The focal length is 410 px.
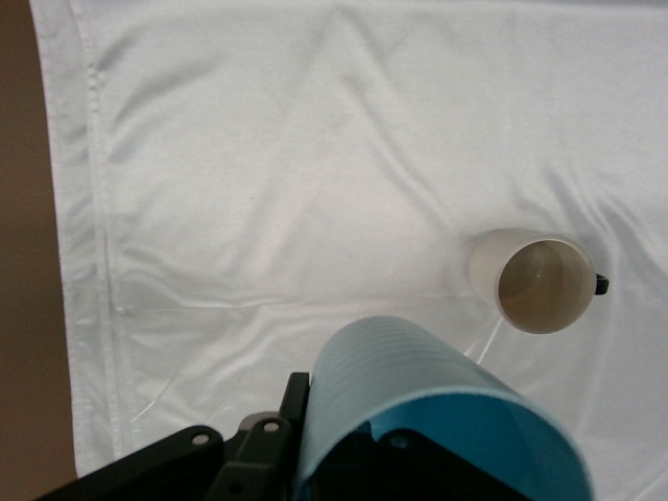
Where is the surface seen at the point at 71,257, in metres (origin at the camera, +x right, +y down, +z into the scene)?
(-0.294, 0.002, 0.443)

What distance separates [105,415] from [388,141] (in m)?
0.457

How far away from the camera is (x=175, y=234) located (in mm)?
440

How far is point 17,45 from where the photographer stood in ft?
1.327

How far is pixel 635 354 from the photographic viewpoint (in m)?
0.473

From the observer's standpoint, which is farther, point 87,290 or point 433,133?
point 87,290

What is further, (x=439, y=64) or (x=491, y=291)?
(x=439, y=64)

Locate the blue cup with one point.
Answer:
(418, 403)

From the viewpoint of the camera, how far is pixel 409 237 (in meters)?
0.444

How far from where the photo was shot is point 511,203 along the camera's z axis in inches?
17.24

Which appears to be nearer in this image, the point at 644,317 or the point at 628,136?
the point at 628,136

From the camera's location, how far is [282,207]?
0.436m

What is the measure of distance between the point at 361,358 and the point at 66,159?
0.432 meters

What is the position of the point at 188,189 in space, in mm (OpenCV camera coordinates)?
(-159, -70, 431)

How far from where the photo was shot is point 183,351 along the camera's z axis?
465 mm

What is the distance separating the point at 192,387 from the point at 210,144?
0.279 metres

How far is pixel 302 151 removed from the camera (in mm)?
425

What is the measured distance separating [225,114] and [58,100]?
172 millimetres
